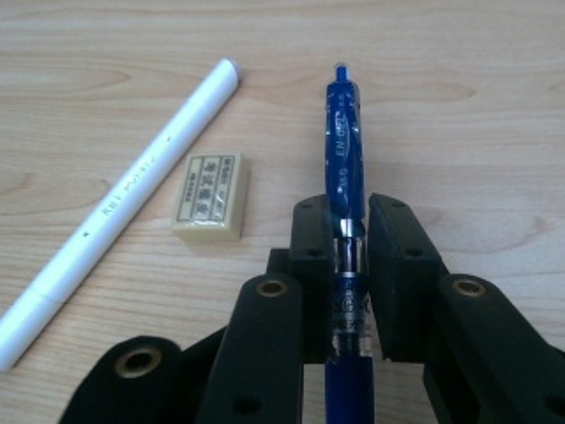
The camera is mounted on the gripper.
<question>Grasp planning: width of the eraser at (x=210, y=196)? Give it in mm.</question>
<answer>Around 24 mm</answer>
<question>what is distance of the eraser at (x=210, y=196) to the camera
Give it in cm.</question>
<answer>Around 13.8 cm</answer>
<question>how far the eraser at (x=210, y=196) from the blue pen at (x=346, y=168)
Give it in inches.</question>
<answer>Around 2.2 in</answer>
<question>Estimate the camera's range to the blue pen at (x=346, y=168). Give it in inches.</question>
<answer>Around 4.1 in</answer>
